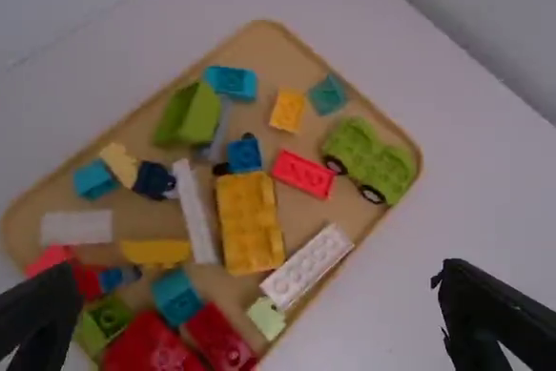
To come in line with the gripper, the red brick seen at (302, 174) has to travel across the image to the left.
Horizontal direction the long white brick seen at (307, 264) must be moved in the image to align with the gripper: left.
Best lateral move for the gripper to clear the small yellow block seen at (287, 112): left.
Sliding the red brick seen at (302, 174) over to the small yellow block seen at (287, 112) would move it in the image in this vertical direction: up.
